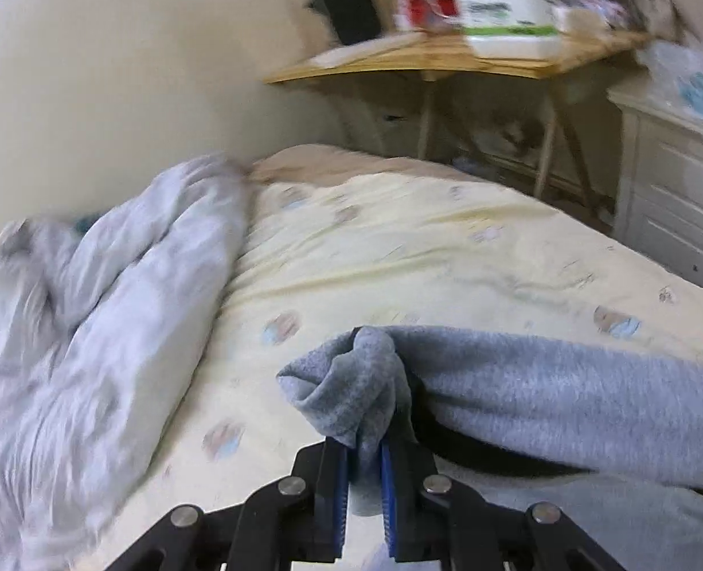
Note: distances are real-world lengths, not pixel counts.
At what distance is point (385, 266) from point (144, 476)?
0.454 m

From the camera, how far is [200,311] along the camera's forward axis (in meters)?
0.501

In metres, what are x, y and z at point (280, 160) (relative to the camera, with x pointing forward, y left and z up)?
(0.872, 0.184, 0.325)

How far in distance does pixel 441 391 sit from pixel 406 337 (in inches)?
0.99

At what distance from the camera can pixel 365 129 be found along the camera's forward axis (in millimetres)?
1142

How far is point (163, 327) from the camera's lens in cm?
44.9

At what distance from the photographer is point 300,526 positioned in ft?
0.215

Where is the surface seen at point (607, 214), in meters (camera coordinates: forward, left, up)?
(0.904, -0.807, 0.248)

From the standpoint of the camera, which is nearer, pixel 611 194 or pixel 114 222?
pixel 114 222

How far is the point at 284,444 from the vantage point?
35.9 centimetres

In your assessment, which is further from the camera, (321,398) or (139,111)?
(139,111)

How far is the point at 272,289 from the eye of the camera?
1.714 feet

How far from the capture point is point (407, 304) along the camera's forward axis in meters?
0.423

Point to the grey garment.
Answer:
(561,389)

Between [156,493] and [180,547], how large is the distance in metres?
0.446

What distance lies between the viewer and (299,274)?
0.523 meters

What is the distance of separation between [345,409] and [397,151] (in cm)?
127.4

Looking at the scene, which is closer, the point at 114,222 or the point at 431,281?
the point at 431,281

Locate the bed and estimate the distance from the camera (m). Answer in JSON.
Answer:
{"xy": [419, 246], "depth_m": 0.473}
